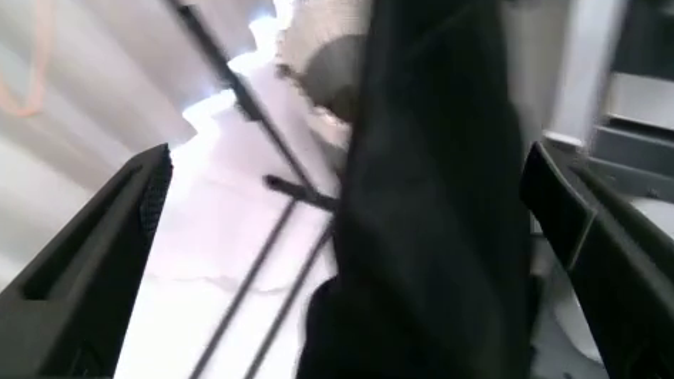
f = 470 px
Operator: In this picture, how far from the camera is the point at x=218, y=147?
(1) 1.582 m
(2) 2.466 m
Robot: (1)
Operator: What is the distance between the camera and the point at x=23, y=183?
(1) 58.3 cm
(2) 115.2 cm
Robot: (2)
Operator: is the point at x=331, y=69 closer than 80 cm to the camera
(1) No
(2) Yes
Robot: (1)
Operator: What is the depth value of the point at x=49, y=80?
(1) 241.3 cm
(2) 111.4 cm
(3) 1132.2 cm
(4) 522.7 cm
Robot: (2)
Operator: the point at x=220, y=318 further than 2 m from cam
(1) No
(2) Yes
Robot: (1)
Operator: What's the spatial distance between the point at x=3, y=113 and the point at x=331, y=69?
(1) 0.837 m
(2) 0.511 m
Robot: (1)
